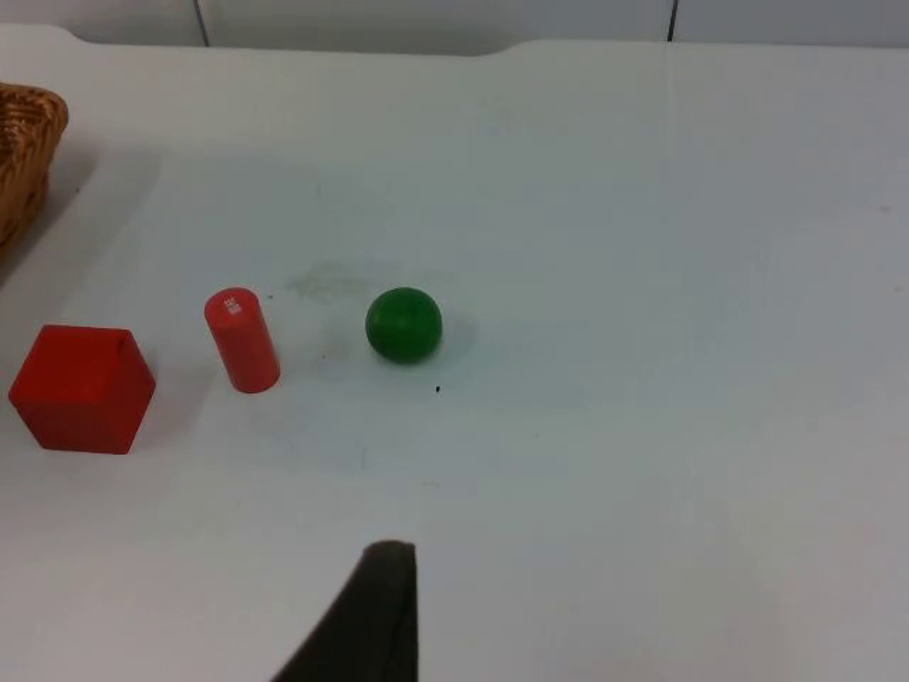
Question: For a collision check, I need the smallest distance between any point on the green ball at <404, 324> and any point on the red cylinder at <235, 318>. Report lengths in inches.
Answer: around 2.1in

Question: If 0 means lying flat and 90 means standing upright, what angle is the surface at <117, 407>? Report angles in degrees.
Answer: around 90 deg

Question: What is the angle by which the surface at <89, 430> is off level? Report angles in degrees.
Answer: around 89 deg

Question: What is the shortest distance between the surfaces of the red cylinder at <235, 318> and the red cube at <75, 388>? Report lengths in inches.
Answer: around 1.7in

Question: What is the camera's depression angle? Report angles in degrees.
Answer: around 48 deg

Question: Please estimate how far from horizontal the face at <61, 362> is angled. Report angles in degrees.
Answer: around 3 deg

